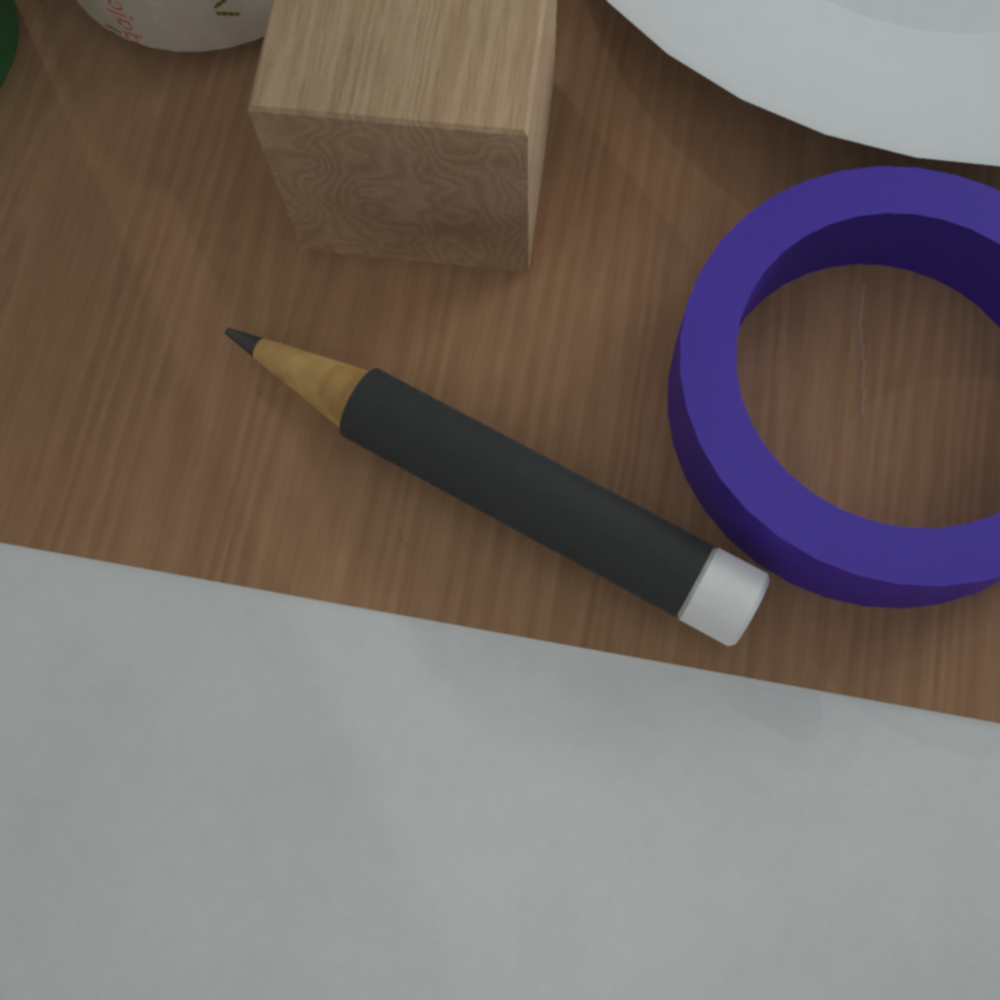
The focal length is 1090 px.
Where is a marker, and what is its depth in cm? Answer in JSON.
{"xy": [524, 490], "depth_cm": 24.3}
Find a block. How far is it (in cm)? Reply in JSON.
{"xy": [409, 125], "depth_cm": 22.4}
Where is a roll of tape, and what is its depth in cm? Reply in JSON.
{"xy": [721, 432], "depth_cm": 23.9}
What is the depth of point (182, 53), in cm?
30.1
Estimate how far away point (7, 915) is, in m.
0.237
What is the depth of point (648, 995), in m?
0.229
